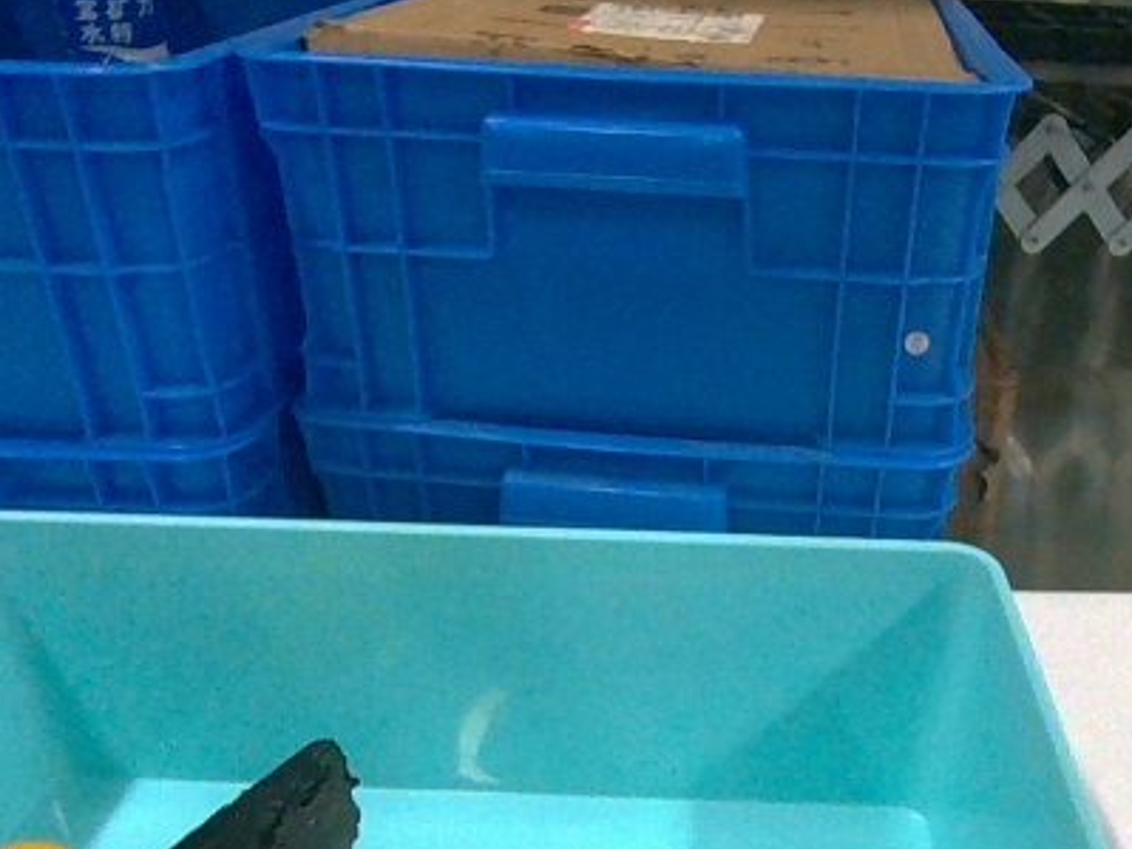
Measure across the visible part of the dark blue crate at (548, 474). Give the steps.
Physical size: about 30.3 cm
Edge pixels: (310, 461), (953, 498)
Size in pixels = sqrt((953 - 310)^2 + (498 - 461)^2) = 644 px
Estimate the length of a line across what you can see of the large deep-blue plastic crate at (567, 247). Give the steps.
Physical size: about 29.6 cm
Edge pixels: (300, 265), (988, 221)
Size in pixels = sqrt((988 - 300)^2 + (265 - 221)^2) = 689 px
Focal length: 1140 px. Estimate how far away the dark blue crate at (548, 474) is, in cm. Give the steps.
Depth = focal length * physical size / size in pixels = 1140 * 30.3 / 644 = 53.6 cm
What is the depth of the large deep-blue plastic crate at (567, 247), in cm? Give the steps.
Depth = focal length * physical size / size in pixels = 1140 * 29.6 / 689 = 49.0 cm
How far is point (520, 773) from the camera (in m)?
0.384
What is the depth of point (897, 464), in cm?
51.3
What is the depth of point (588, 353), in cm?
50.5
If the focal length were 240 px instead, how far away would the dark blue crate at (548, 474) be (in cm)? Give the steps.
Depth = focal length * physical size / size in pixels = 240 * 30.3 / 644 = 11.3 cm
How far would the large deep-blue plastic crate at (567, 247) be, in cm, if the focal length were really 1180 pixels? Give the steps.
Depth = focal length * physical size / size in pixels = 1180 * 29.6 / 689 = 50.7 cm
